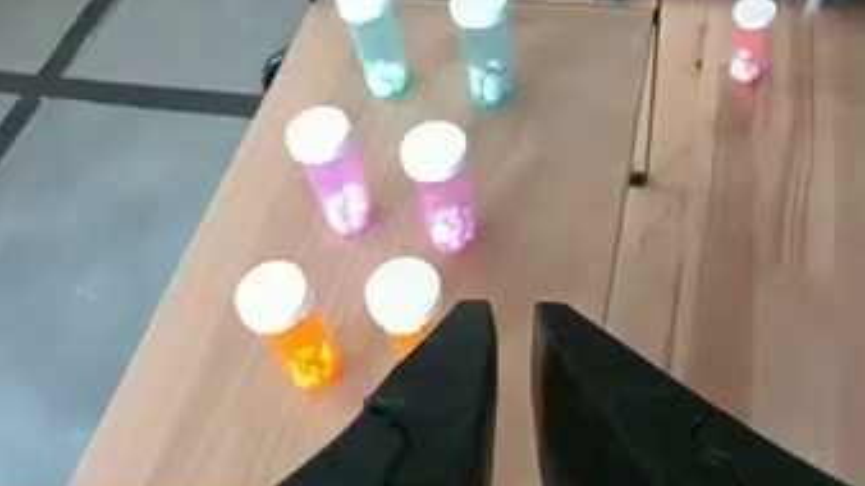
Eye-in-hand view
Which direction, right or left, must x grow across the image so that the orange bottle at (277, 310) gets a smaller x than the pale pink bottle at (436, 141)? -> right
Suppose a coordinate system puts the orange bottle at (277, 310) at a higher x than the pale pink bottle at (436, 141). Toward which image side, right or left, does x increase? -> left
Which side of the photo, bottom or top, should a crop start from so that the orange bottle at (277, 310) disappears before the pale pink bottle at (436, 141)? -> bottom
